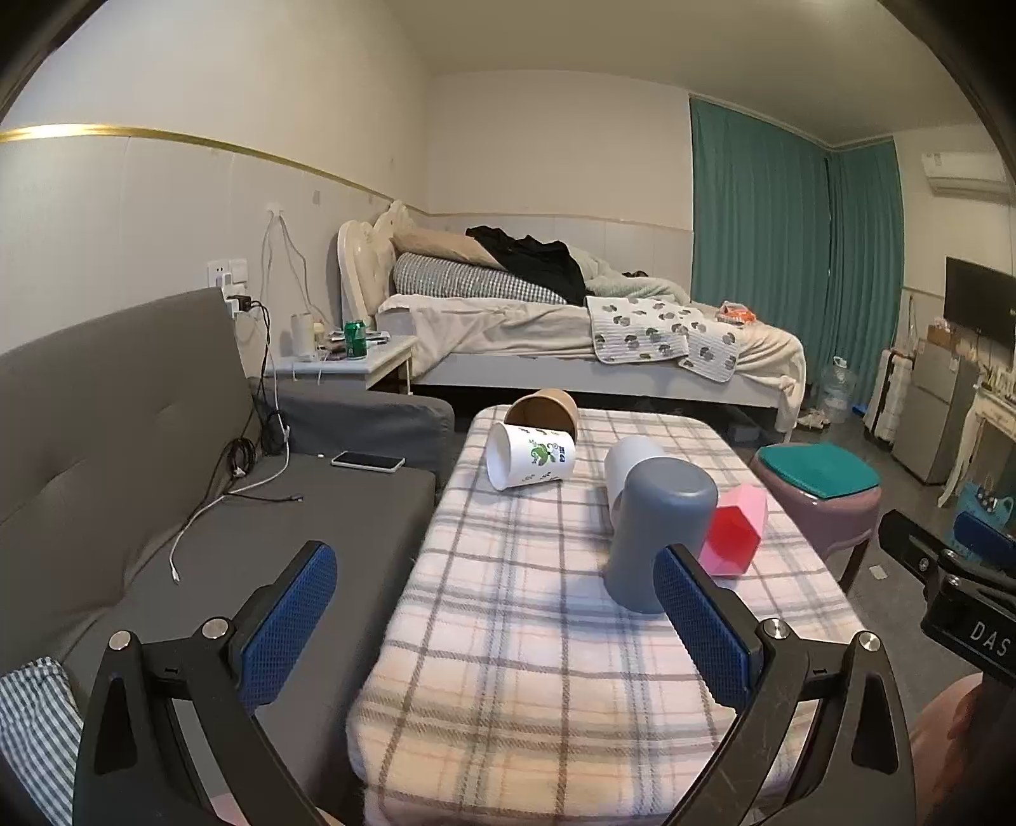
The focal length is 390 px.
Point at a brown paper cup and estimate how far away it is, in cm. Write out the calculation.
Pixel: (548, 408)
Edge pixels: (515, 402), (578, 417)
Size in pixels = sqrt((578 - 515)**2 + (417 - 402)**2) = 65 px
Real size ~ 7.5 cm
Distance = focal length * real size / size in pixels = 390 * 7.5 / 65 = 45.0 cm
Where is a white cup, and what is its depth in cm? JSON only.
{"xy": [520, 454], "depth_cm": 38.7}
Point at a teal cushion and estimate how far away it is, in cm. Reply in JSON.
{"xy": [827, 471], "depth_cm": 52.7}
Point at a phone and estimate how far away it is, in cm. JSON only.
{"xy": [347, 460], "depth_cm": 87.6}
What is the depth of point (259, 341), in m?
1.044
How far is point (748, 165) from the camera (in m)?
2.203
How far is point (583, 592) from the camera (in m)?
0.281
